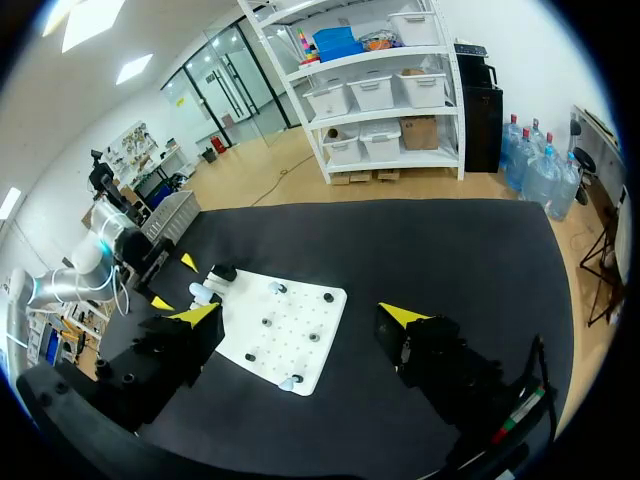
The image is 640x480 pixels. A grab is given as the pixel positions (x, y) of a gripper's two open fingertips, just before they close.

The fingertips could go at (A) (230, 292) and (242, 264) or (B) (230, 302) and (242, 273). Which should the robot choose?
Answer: A

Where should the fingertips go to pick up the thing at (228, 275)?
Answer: [[227, 290], [231, 263]]

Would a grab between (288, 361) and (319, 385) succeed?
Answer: No

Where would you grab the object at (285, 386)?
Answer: [[283, 375], [305, 390]]

